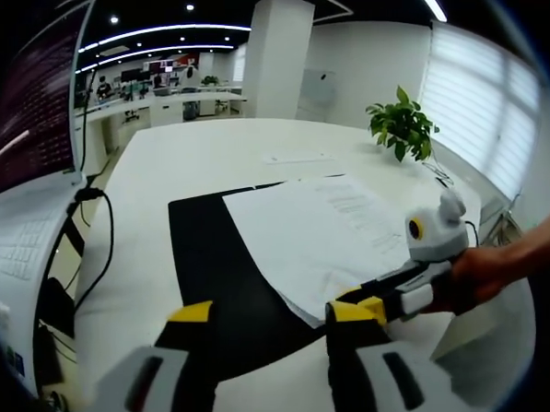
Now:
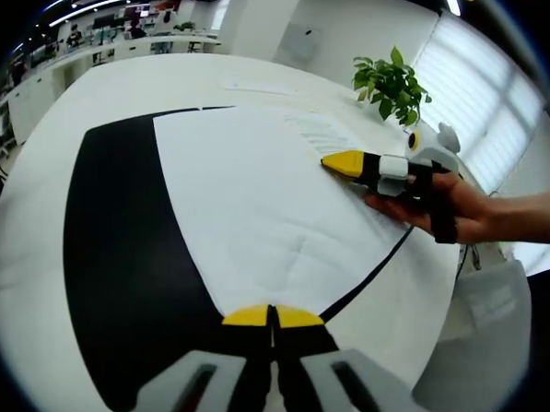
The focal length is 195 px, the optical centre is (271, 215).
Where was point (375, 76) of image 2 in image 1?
[386, 122]
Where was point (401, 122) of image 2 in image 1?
[416, 158]
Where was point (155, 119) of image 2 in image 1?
[223, 197]
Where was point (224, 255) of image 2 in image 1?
[288, 286]
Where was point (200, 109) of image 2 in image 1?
[254, 188]
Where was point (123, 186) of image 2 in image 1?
[219, 248]
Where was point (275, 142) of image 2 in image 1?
[311, 212]
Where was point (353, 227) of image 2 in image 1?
[364, 264]
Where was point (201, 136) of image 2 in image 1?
[262, 212]
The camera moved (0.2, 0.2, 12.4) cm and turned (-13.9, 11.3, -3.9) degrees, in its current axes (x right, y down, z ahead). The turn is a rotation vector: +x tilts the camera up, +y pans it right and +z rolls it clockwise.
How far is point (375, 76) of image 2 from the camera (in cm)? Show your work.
In image 1: (386, 122)
Lens distortion: too large to triangulate
Depth by eye ≈ 57.8 cm
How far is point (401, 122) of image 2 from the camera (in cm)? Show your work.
In image 1: (416, 158)
Lens distortion: too large to triangulate
Depth by eye ≈ 73.3 cm
